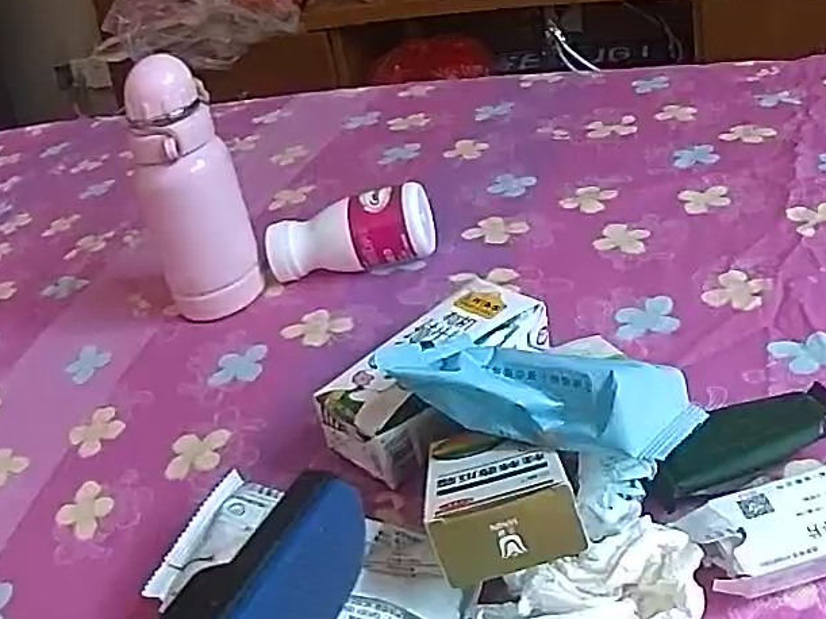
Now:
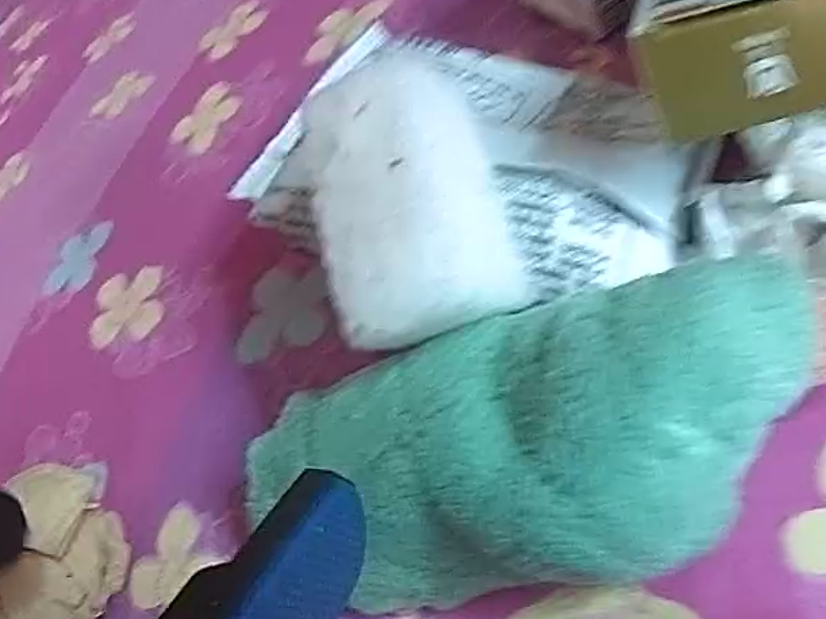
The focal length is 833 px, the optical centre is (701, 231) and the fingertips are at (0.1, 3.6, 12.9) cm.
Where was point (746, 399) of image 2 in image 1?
out of view
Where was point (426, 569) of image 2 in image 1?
out of view
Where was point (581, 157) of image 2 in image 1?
[393, 589]
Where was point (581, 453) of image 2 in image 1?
out of view
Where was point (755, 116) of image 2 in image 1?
[504, 569]
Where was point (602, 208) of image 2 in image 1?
out of view
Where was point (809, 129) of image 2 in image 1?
[541, 570]
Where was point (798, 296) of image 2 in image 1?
out of view
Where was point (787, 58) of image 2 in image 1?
[520, 536]
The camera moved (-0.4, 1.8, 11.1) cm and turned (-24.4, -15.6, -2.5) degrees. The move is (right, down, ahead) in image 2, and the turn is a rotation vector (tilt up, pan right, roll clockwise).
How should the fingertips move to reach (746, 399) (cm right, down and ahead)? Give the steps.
In image 1: out of view, so can't triangulate
Depth ≈ 13.7 cm
Right of the camera = (x − centre x) × depth / focal length = (746 − 701) × 13.7 / 833 = 0.7 cm
Down from the camera = (y − centre y) × depth / focal length = (399 − 231) × 13.7 / 833 = 2.8 cm
Offset = (right, down, depth) − fingertips = (0.7, 2.8, 13.7) − (0.1, 3.6, 12.9) = (0.6, -0.8, 0.8) cm
If I closed now, would that point be between the fingertips? maybe
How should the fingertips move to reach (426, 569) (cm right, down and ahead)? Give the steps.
In image 1: out of view, so can't triangulate
Depth ≈ 15.0 cm
Right of the camera ≈ -5.5 cm
Down from the camera ≈ 6.7 cm
Offset = (right, down, depth) − fingertips = (-5.5, 6.7, 15.0) − (0.1, 3.6, 12.9) = (-5.6, 3.1, 2.1) cm
If I closed now, would that point be between the fingertips? no
